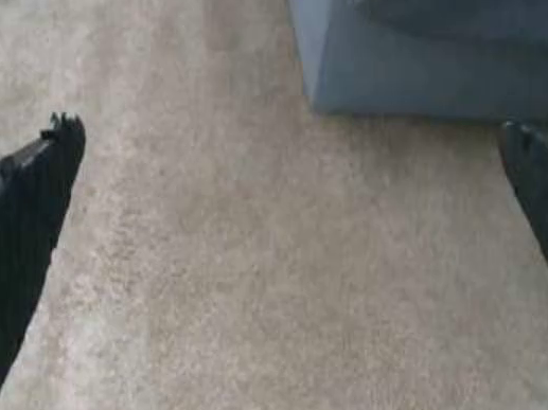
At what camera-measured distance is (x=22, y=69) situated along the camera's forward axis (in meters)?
0.574

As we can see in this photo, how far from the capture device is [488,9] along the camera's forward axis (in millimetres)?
454

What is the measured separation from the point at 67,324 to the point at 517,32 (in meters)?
0.443

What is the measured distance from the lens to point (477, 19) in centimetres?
45.9

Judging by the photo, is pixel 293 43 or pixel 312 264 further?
pixel 293 43

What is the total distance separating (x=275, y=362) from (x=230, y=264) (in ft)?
0.267

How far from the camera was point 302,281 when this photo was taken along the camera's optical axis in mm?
475

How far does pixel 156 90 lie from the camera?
583mm

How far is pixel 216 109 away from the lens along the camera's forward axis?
57.8 centimetres

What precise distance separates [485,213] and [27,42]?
0.541 metres

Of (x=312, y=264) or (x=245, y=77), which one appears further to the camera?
(x=245, y=77)

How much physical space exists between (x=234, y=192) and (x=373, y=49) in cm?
18.2

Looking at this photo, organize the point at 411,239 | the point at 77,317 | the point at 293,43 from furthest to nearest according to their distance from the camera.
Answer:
1. the point at 293,43
2. the point at 411,239
3. the point at 77,317

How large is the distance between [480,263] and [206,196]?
0.884 ft

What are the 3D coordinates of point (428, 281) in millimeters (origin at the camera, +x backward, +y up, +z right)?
(-492, -52, 143)

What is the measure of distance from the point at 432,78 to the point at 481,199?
109mm

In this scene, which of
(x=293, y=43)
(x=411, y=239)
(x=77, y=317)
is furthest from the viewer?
(x=293, y=43)

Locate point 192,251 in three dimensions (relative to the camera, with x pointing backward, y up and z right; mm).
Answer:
(-476, -31, -75)

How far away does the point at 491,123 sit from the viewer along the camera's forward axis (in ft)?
2.022

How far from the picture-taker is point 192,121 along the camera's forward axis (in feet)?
1.846

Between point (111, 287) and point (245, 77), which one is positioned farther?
point (245, 77)

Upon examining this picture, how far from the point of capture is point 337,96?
576 millimetres

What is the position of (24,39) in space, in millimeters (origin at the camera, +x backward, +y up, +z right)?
(-602, 150, -302)
